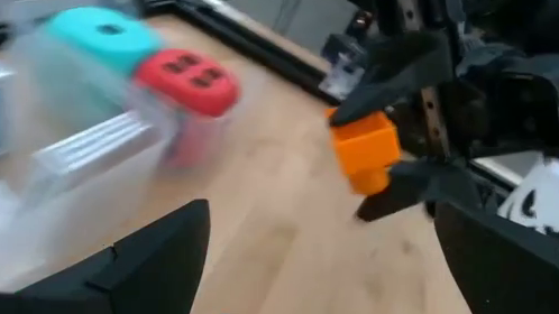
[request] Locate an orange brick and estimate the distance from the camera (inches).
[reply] 366,150, 7.8 in
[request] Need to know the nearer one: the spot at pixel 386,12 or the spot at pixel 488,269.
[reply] The spot at pixel 488,269, I think.
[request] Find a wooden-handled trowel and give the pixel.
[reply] I can't spot any wooden-handled trowel.
